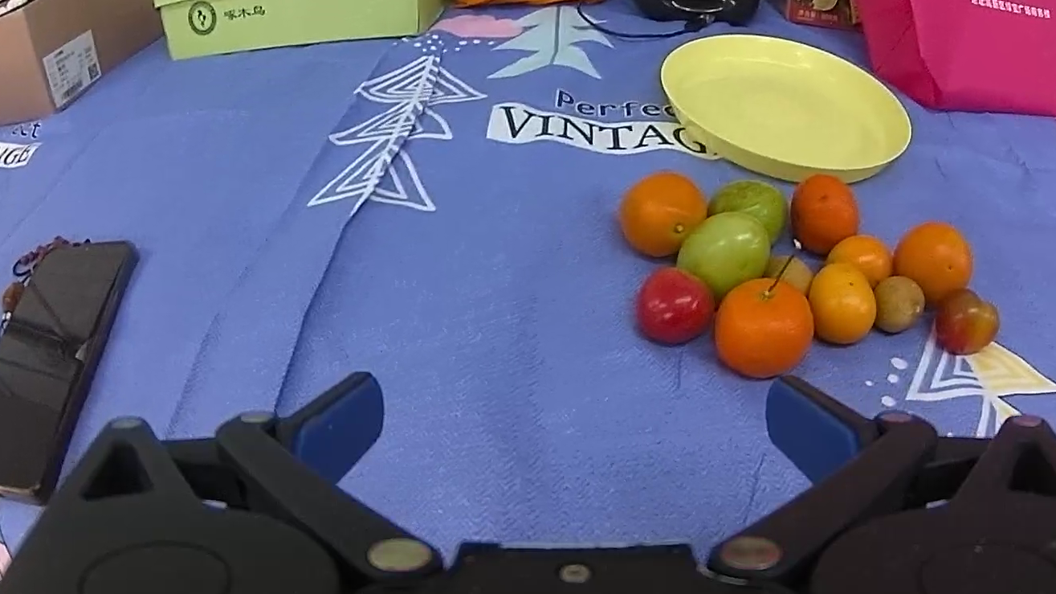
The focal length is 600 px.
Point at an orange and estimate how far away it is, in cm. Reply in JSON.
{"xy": [761, 329], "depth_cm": 22.2}
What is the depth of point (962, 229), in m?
0.311
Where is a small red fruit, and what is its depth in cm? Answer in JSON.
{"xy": [672, 305], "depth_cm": 24.0}
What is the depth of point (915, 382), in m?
0.220
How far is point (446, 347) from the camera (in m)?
0.243
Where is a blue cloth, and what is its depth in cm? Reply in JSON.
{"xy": [396, 210], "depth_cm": 31.4}
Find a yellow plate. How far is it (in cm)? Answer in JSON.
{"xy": [784, 108], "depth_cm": 40.9}
